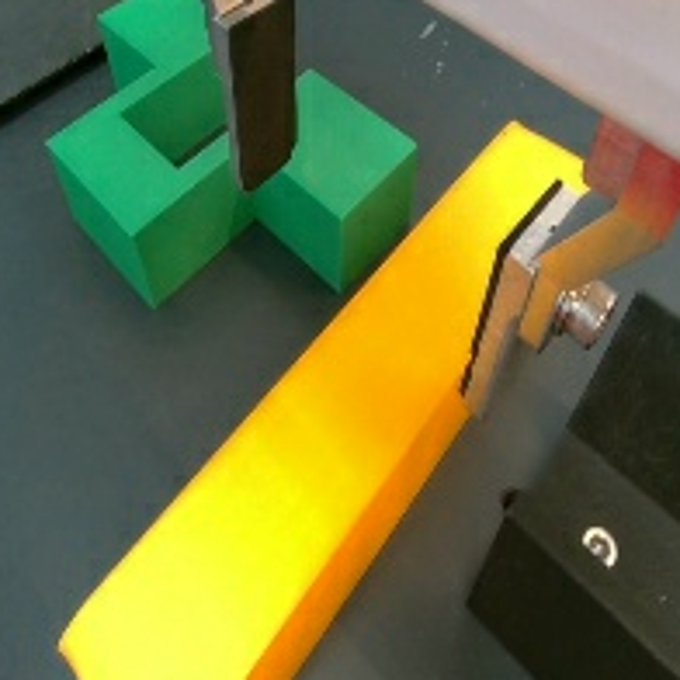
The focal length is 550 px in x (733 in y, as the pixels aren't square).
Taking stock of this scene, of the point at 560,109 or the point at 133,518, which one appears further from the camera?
the point at 560,109

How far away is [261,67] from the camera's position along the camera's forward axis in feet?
0.463

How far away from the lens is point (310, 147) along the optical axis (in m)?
0.213

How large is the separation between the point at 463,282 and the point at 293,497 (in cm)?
7.5

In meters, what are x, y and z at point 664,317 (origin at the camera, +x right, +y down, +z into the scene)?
(0.098, -0.005, 0.165)

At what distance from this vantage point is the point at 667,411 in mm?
165

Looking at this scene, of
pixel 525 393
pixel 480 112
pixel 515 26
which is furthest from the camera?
pixel 480 112

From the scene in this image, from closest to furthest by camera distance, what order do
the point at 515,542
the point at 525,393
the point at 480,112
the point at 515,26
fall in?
the point at 515,26 → the point at 515,542 → the point at 525,393 → the point at 480,112

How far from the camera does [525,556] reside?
0.408 ft

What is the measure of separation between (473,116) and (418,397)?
16.4 cm

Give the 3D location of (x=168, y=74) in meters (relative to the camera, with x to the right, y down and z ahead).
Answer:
(-0.075, -0.086, 0.237)

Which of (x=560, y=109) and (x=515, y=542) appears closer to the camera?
(x=515, y=542)

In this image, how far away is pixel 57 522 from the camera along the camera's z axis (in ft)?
0.557

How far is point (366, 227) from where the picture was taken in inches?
8.25

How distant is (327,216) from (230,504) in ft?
0.308

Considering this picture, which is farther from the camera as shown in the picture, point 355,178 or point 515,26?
point 355,178

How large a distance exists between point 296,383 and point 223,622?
0.052 meters

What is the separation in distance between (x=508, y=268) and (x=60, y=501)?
0.149 m

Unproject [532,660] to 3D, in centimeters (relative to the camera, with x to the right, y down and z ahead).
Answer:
(5.2, 6.5, 14.5)

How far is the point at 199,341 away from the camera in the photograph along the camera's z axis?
0.674 ft

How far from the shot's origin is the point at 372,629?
0.511ft

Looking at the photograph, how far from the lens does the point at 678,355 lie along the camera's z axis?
0.537 ft

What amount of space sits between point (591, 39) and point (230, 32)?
93 millimetres
